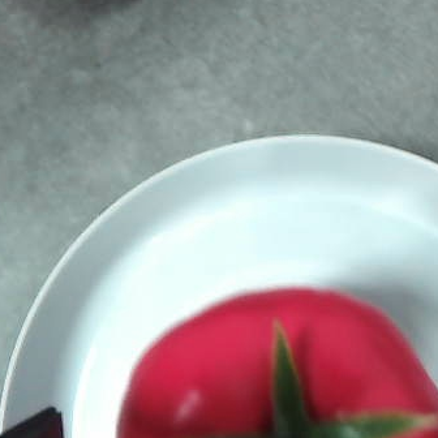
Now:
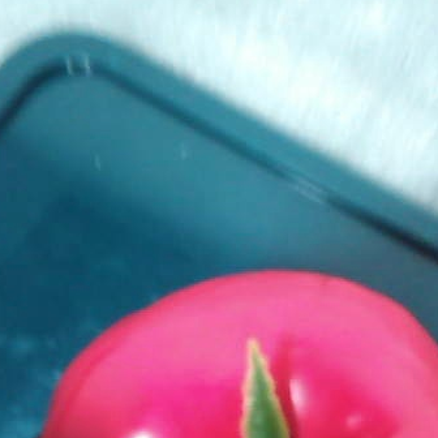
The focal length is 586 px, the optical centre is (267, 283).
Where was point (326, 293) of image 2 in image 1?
moved
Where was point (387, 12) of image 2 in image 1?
out of view
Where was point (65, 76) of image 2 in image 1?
out of view
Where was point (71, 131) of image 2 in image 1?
out of view
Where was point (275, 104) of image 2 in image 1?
out of view
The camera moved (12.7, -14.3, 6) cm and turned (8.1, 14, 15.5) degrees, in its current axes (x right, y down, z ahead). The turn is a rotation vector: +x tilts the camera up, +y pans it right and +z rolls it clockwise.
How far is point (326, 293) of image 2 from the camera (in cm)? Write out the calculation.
In image 1: it moved, so can't triangulate
Depth by eye ≈ 10.2 cm
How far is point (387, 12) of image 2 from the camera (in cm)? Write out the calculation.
In image 1: out of view, so can't triangulate
Depth by eye ≈ 18.6 cm
